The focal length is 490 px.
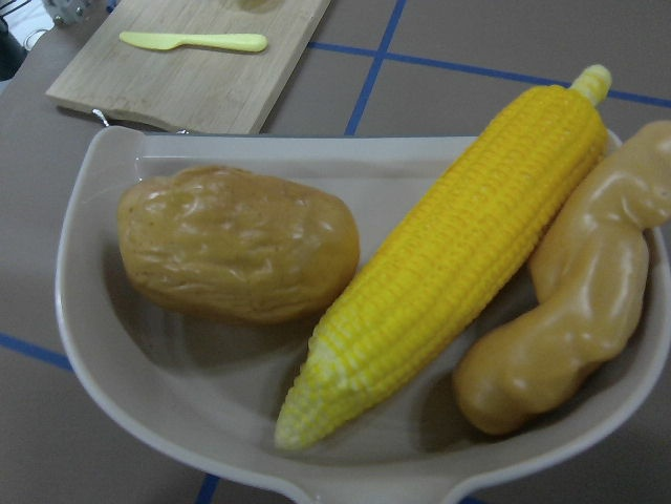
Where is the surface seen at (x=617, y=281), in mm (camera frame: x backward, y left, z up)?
(-157, -91, -9)

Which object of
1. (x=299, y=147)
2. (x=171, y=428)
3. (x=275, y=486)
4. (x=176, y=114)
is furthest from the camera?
(x=176, y=114)

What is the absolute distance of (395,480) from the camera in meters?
0.148

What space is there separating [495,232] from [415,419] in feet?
0.253

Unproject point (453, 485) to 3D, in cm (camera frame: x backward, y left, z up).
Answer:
(-14.1, -3.4, -6.7)

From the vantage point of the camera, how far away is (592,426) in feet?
0.468

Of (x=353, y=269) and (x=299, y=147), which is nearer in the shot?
(x=353, y=269)

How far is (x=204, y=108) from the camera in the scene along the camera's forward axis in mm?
488

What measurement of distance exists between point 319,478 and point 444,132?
381 mm

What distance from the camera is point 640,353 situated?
15.8 centimetres

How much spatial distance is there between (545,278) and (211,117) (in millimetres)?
392

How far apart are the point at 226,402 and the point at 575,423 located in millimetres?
127

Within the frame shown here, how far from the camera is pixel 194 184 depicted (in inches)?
7.38

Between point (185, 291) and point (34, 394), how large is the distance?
292 mm

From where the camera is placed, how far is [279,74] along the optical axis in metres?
0.500

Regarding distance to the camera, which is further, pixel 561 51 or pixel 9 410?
pixel 561 51

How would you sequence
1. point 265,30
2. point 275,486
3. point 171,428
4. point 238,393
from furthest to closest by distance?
point 265,30, point 238,393, point 171,428, point 275,486

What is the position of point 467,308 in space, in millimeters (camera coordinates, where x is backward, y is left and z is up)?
(-180, -48, -20)

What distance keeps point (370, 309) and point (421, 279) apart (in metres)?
0.021

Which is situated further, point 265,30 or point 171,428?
point 265,30

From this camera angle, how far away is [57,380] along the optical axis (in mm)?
395

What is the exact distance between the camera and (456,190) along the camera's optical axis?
0.193m

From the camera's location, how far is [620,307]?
155mm
